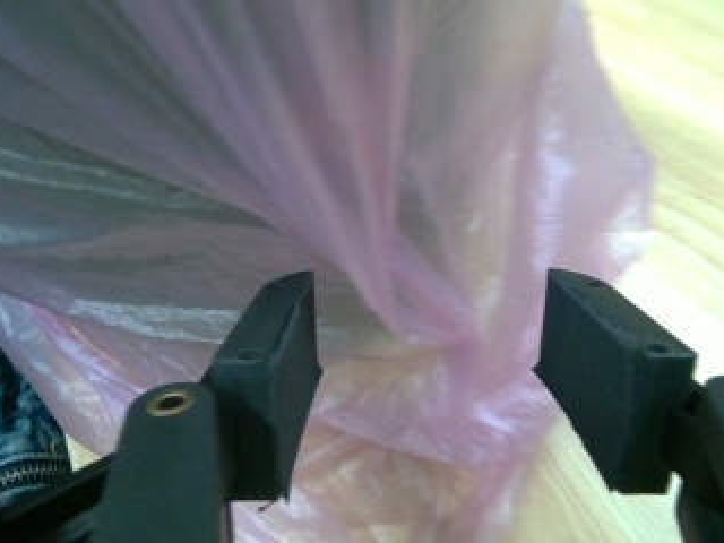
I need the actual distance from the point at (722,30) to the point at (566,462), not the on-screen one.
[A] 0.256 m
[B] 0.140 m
A

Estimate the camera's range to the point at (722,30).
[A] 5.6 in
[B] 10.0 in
B

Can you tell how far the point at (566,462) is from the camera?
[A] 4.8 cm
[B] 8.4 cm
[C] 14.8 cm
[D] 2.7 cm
C

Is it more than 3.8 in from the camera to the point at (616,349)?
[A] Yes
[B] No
B

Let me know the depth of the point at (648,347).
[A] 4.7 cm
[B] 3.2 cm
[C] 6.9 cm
C

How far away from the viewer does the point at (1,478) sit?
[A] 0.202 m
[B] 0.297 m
A

